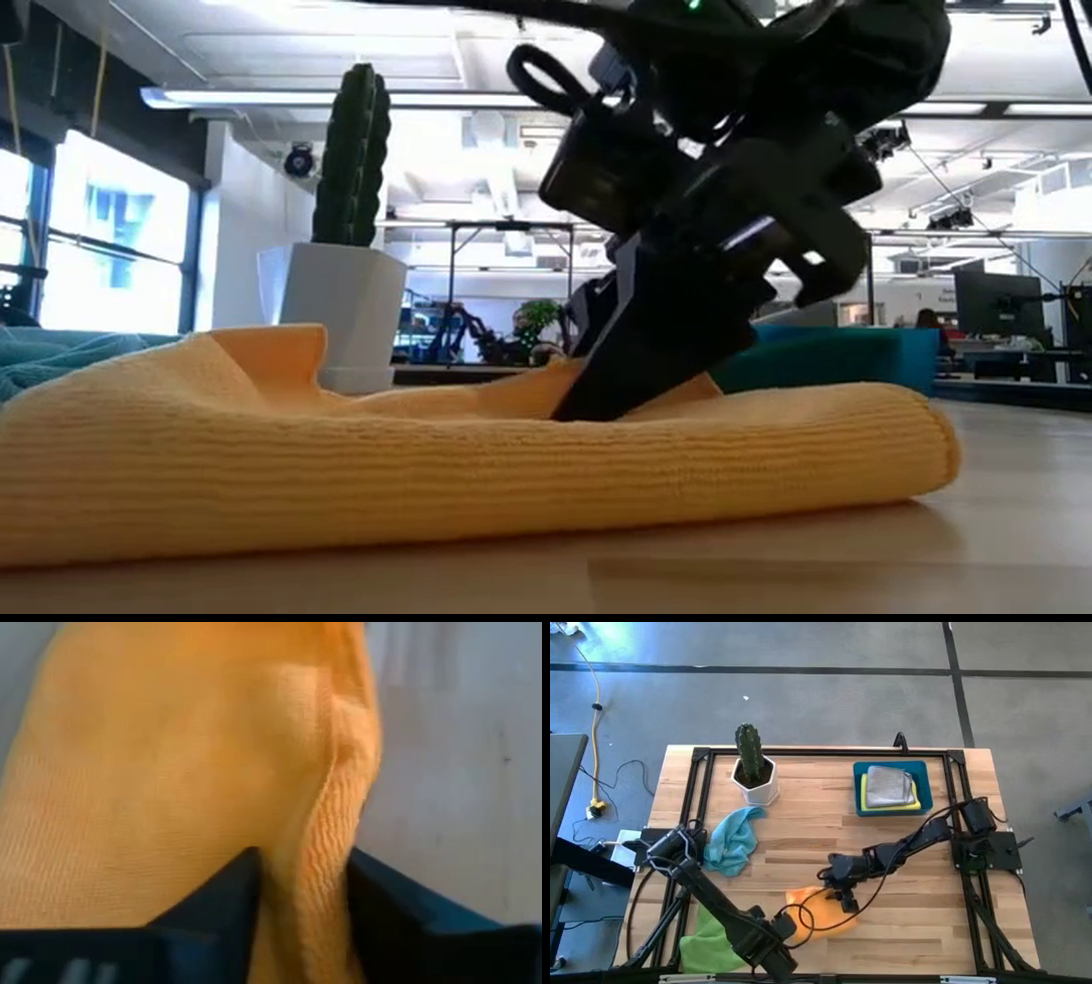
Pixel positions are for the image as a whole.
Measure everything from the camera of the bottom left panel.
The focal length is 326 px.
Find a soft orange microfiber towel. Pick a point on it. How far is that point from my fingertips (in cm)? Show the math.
Where the fingertips would meet: pixel (299, 859), depth ≈ 10.9 cm
Soft orange microfiber towel: pixel (167, 774), depth ≈ 11.9 cm
Forward = object depth - fingertip depth = 11.9 - 10.9 = 1.0 cm
Right of the fingertips ≈ -4.8 cm
Down from the fingertips ≈ -3.0 cm
Distance = √(forward² + right² + down²) = √(1.0² + (-4.8)² + (-3.0)²) = 5.7 cm
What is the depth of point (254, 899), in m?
0.09
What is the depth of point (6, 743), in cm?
14.6
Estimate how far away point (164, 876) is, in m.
0.11
